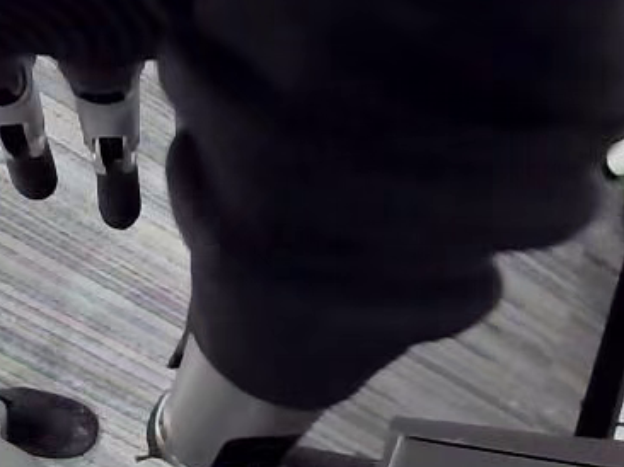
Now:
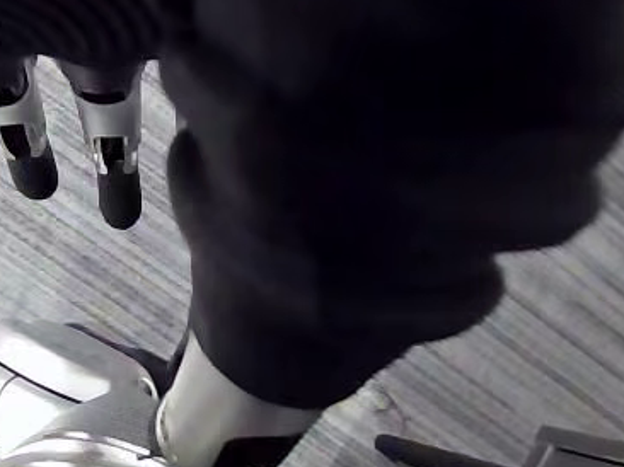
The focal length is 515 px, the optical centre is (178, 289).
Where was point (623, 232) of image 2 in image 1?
hidden
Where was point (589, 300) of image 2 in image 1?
hidden
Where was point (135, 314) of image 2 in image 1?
[11, 355]
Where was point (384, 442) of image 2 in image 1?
hidden
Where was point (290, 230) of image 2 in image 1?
on the gripper
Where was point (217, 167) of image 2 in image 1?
on the gripper
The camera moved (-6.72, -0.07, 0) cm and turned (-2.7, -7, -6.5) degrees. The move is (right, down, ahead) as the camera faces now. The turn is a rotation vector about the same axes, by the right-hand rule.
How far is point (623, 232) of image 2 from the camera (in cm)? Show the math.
Same point in image 1: hidden, so can't triangulate
Estimated depth ≈ 66.0 cm
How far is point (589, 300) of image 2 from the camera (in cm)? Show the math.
Same point in image 1: hidden, so can't triangulate
Estimated depth ≈ 64.9 cm
